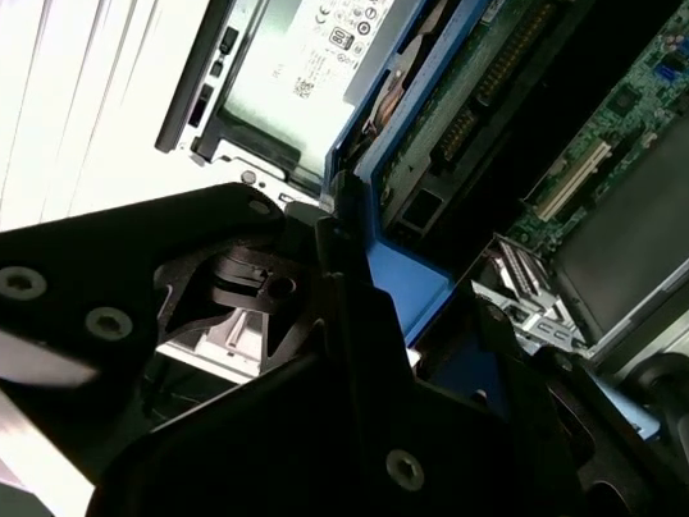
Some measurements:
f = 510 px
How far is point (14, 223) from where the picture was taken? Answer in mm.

About 525 millimeters

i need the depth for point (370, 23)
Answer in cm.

About 27.0 centimeters

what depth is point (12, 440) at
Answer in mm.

About 68 millimeters

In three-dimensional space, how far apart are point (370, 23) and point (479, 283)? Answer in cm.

About 17.4 centimeters

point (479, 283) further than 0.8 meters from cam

Nope

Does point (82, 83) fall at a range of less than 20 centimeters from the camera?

Nope

